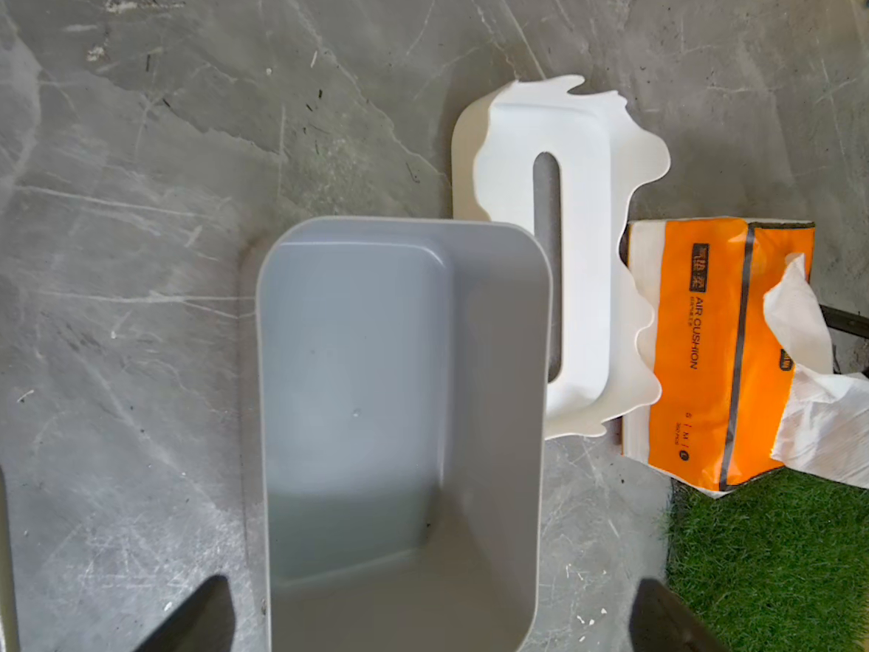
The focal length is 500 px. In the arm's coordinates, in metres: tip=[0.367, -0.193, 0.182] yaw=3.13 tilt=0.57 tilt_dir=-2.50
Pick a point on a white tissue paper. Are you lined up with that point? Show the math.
White tissue paper: at (836, 438)
Where the gripper would land: (265, 391)
Error right in the image ≈ 0.312 m
Error up in the image ≈ -0.040 m
Image right, in the arm's axes = (cos(yaw), sin(yaw)) = (cos(3.13), sin(3.13)) = (-1.000, 0.012)
Image up, in the arm's axes = (-sin(yaw), cos(yaw)) = (-0.012, -1.000)
Move = error right · image right + error up · image up = 0.312 · (-1.000, 0.012) + (-0.040) · (-0.012, -1.000) = (-0.312, 0.044) m
Target = tip + move = (0.367, -0.193) + (-0.312, 0.044) = (0.055, -0.149) m
Distance to move = √((-0.312)² + 0.044²) = 0.315 m
Lined up (within 0.02 m)? 0.315 ≥ 0.02, so no
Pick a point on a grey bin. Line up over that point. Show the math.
Grey bin: at (403, 309)
Where the gripper would land: (265, 391)
Error right in the image ≈ 0.077 m
Error up in the image ≈ 0.036 m
Image right, in the arm's axes = (cos(yaw), sin(yaw)) = (cos(3.13), sin(3.13)) = (-1.000, 0.012)
Image up, in the arm's axes = (-sin(yaw), cos(yaw)) = (-0.012, -1.000)
Move = error right · image right + error up · image up = 0.077 · (-1.000, 0.012) + 0.036 · (-0.012, -1.000) = (-0.077, -0.035) m
Target = tip + move = (0.367, -0.193) + (-0.077, -0.035) = (0.290, -0.228) m
Distance to move = √((-0.077)² + (-0.035)²) = 0.085 m
Lined up before the move (within 0.02 m)? 0.085 ≥ 0.02, so no
